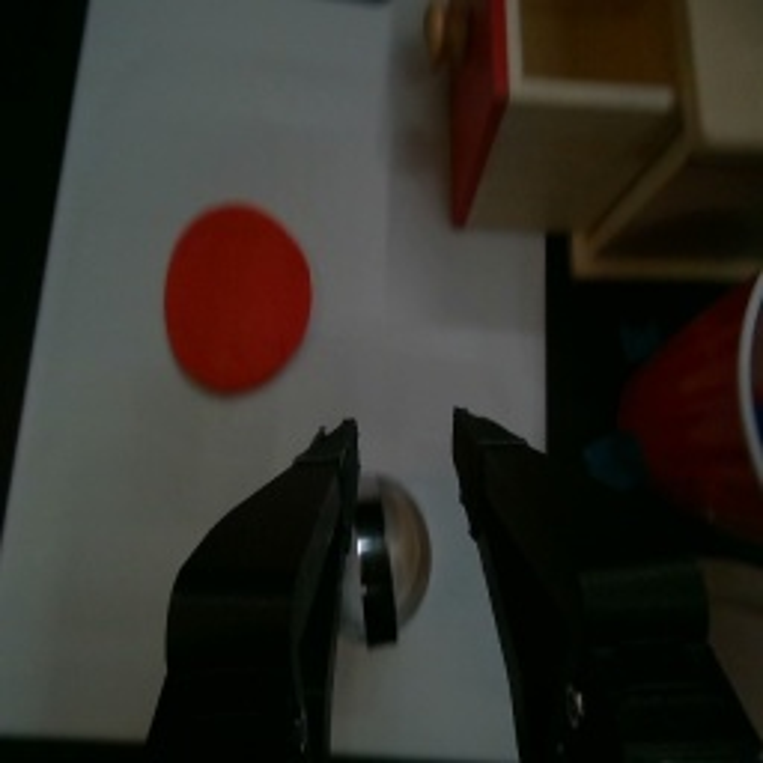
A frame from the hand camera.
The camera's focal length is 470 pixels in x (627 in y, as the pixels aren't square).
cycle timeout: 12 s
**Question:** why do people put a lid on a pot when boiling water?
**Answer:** The lid traps heat and steam, so the water boils faster.

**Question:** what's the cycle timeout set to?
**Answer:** The cycle timeout is 12 s.

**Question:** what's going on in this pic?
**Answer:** A black gripper is positioned over a shiny metal object on a white surface, with other items lying around it.

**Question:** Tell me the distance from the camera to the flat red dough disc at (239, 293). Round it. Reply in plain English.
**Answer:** As far as I can tell, the flat red dough disc at (239, 293) is 26cm from the camera.

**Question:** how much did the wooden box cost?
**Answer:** Can't tell from the photo.

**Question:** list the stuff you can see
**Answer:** A flat red disc, a shiny metal object with a dark band, a wooden box with an open red-fronted drawer, a red cup-like container with a white rim, and black gripper fingers on a white surface.

